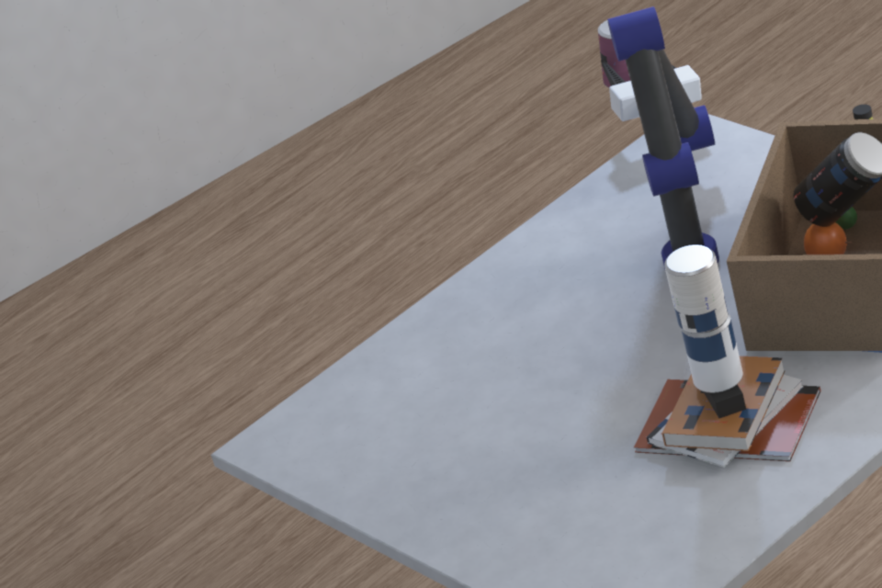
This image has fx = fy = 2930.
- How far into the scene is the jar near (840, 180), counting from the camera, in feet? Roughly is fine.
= 15
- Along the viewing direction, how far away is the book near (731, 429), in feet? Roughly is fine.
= 14
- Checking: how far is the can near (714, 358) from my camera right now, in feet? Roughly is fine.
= 14
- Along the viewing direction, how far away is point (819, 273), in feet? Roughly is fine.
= 14
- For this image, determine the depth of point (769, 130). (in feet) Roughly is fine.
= 22
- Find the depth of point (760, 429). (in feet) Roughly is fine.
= 14
